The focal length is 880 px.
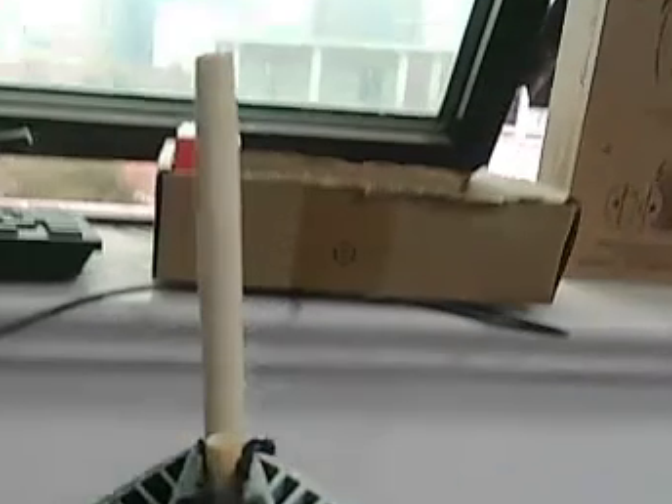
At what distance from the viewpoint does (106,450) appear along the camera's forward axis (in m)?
0.409

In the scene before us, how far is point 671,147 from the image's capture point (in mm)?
514

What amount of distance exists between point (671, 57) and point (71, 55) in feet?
1.324

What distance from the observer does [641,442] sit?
49.2 centimetres

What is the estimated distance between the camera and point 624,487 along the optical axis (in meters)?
0.493

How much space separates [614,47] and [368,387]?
224 mm

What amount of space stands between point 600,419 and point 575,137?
0.503 feet

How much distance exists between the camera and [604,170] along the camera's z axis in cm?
51.3

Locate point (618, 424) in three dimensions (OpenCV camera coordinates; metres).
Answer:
(0.150, 0.093, 0.487)

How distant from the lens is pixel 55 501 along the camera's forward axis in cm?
40.5

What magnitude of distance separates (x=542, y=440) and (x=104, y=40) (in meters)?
0.422

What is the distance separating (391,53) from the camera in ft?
2.321

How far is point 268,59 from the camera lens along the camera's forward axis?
0.688m

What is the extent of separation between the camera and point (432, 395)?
454mm

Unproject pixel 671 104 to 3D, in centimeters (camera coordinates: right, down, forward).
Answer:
(17.8, -7.8, 50.9)

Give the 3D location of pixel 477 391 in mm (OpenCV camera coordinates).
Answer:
(73, 72, 460)

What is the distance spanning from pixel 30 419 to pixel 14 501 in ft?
0.138
